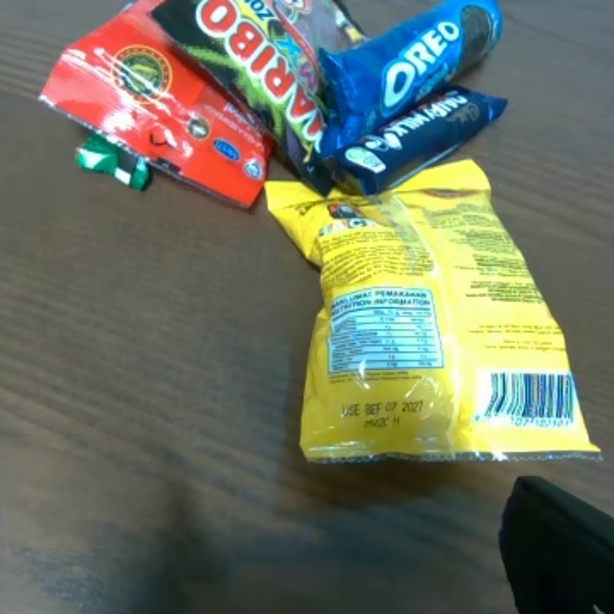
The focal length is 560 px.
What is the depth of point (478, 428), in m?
0.19
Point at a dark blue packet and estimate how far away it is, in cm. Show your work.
Location: (423, 135)
Opposite edges: (406, 114), (434, 163)
Span in pixels = √((434 - 406)² + (163 - 114)²) = 56 px
Physical span ≈ 3.0 cm
Distance from the camera = focal length · physical span / span in pixels = 560 · 3.0 / 56 = 30.0 cm
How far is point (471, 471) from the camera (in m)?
0.21
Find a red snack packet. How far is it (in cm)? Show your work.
Location: (125, 86)
Opposite edges: (81, 39), (269, 147)
Span in pixels = √((269 - 81)² + (147 - 39)²) = 217 px
Physical span ≈ 10.3 cm
Distance from the camera = focal length · physical span / span in pixels = 560 · 10.3 / 217 = 26.6 cm
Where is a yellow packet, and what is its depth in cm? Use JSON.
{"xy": [439, 382], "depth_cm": 19.2}
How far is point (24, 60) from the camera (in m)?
0.34
